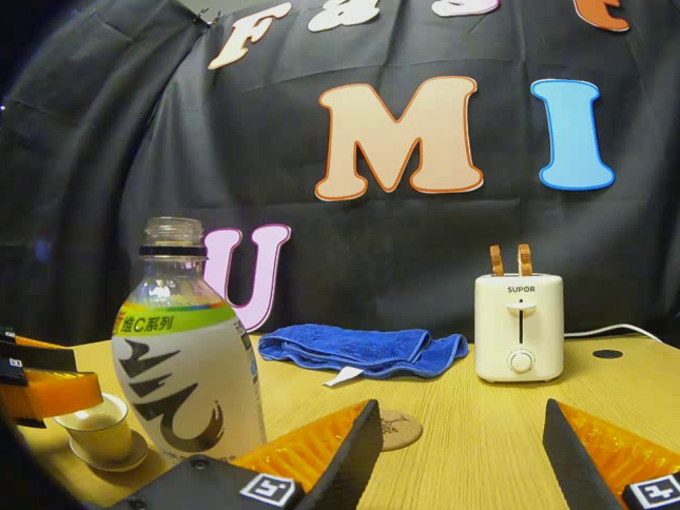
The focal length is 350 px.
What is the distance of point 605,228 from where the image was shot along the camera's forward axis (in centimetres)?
52.2

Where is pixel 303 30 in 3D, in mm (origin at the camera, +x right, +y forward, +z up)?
(-209, 856, 786)

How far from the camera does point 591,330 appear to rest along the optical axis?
544 millimetres

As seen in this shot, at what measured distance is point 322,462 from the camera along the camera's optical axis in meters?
0.097

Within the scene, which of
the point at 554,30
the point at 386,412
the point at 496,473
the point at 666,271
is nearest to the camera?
the point at 496,473

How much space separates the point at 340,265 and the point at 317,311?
0.458 ft

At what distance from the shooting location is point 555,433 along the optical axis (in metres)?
0.103

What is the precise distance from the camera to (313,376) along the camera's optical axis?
0.522 metres

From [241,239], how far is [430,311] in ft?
1.728

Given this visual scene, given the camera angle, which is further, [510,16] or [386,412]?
[510,16]

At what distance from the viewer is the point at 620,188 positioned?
19.91 inches

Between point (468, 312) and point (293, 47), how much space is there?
3.229 ft

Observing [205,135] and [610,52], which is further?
[205,135]

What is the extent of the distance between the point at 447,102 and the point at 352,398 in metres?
0.723

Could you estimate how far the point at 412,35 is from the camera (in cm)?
75.7

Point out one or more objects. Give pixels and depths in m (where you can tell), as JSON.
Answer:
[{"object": "water bottle", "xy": [187, 363]}, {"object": "coaster", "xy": [397, 429], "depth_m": 0.312}, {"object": "towel", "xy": [365, 350], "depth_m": 0.586}, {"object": "teacup", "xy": [97, 427]}]

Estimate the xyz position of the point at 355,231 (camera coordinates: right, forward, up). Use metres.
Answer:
(0.036, 0.799, 0.063)

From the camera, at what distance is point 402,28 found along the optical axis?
77.4cm
